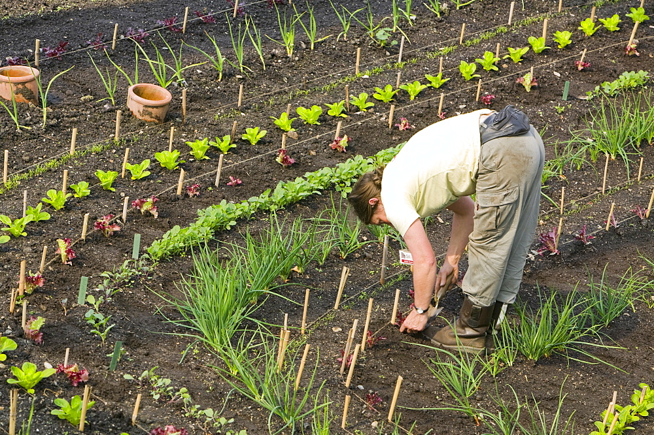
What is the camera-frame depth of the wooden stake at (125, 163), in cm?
991.4
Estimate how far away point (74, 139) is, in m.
10.242
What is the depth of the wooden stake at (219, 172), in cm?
993.7
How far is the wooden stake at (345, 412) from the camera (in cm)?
664.5
